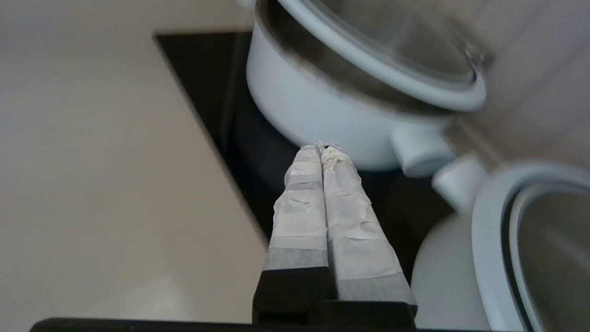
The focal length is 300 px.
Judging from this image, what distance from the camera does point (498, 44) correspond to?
48.4 cm

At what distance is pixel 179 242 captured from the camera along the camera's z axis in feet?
0.943

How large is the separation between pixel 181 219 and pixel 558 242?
416 mm

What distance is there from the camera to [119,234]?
0.272 metres

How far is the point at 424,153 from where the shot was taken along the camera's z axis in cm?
31.6

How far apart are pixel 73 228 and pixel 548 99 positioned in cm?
63.3

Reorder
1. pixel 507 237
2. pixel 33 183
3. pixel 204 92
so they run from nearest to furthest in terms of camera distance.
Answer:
1. pixel 507 237
2. pixel 33 183
3. pixel 204 92

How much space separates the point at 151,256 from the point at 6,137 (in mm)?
198

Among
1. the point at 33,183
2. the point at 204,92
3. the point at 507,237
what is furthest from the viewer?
the point at 204,92

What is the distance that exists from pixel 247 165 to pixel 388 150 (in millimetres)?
175

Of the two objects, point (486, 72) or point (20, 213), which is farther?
point (486, 72)

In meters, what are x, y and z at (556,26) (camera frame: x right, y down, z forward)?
(0.373, -0.202, 0.422)

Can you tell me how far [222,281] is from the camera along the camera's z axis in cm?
28.1

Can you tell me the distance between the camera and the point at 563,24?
1.362 feet

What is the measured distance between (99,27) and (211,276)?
411 mm

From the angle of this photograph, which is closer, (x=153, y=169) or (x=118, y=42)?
(x=153, y=169)

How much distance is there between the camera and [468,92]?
1.121 ft

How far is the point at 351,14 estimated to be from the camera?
1.758 feet

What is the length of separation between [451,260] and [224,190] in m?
0.238

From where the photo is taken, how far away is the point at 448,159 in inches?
13.09

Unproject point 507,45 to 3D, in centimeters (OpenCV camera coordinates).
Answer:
(34.1, -19.8, 47.5)

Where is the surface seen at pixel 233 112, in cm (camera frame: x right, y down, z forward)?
(-8.6, -7.6, 40.7)

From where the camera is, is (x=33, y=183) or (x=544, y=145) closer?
(x=33, y=183)
